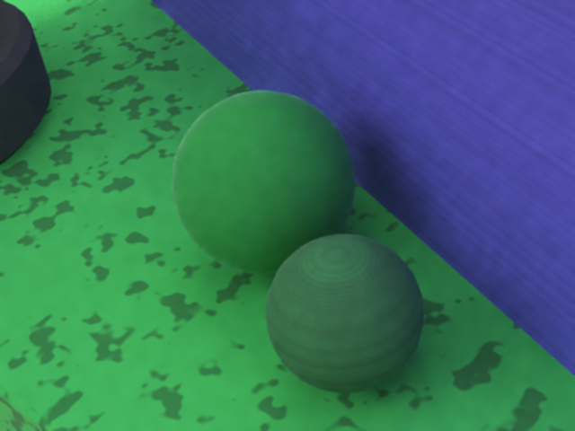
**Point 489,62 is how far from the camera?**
roughly 9.8 inches

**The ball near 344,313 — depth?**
roughly 10.0 inches

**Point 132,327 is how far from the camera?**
roughly 12.4 inches

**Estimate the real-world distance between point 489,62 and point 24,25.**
roughly 9.2 inches

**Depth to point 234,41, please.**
roughly 16.2 inches

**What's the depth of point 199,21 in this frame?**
roughly 17.4 inches

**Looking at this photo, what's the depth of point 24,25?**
roughly 16.4 inches

